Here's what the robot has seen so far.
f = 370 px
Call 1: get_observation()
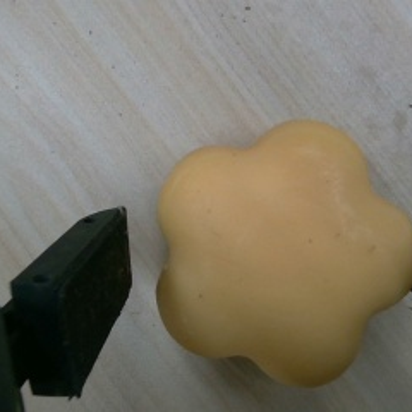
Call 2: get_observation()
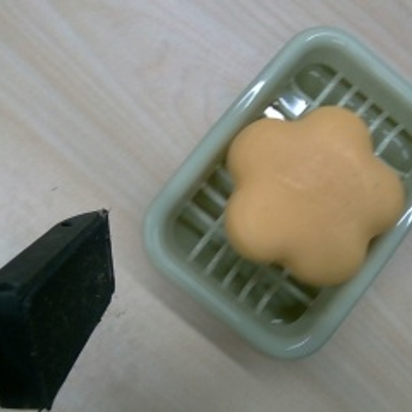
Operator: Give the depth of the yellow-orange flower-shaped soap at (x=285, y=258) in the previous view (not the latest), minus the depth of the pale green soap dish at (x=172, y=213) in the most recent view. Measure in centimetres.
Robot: -6.7 centimetres
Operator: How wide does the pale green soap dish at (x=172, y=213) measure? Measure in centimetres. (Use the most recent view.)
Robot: 8.6 centimetres
